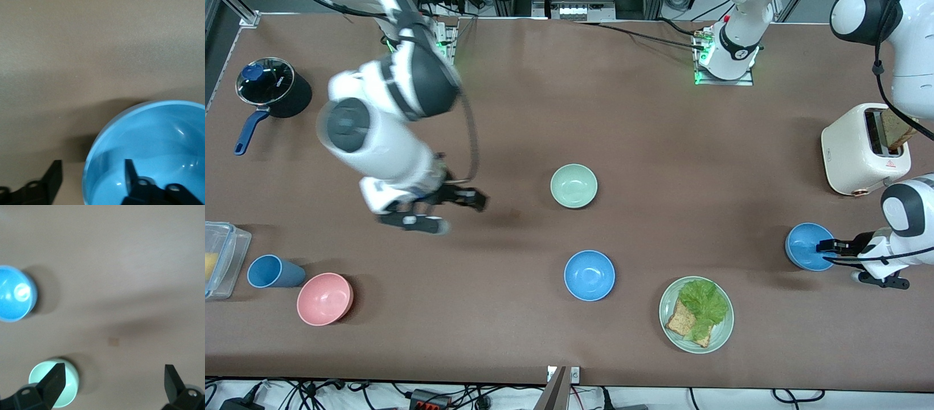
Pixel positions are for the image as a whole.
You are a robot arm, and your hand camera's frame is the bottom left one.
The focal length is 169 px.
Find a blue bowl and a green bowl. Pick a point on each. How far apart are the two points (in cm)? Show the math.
Blue bowl: pixel (9, 293), depth: about 43.9 cm
Green bowl: pixel (70, 387), depth: about 47.0 cm
Offset across the image: about 30.2 cm
Depth offset = 47.0 - 43.9 = 3.1 cm
Straight-line distance = sqrt(offset across the image^2 + depth offset^2) = sqrt(30.2^2 + 3.1^2) = 30.4 cm
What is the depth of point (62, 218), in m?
0.417
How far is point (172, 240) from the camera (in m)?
0.400
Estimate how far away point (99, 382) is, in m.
0.484
